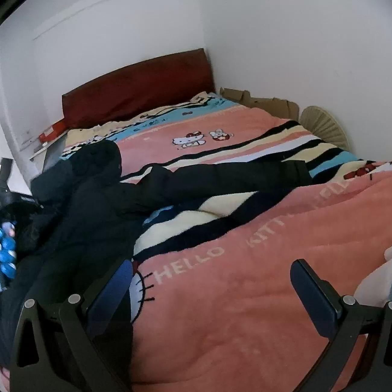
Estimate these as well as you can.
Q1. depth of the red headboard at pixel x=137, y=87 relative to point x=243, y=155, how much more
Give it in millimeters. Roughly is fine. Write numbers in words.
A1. Eight hundred fifty-seven millimetres

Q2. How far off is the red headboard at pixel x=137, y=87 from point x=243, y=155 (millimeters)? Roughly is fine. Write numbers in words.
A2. One thousand three hundred sixty-nine millimetres

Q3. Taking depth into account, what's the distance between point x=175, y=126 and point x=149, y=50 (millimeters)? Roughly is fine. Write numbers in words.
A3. One thousand forty-eight millimetres

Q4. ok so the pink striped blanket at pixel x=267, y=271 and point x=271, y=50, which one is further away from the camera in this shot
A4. Point x=271, y=50

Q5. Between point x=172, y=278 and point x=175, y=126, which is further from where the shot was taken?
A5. Point x=175, y=126

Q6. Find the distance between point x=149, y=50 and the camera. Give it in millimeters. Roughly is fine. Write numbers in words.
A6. One thousand three hundred ten millimetres

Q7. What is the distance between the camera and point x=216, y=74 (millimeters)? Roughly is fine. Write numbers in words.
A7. One thousand three hundred ninety-six millimetres

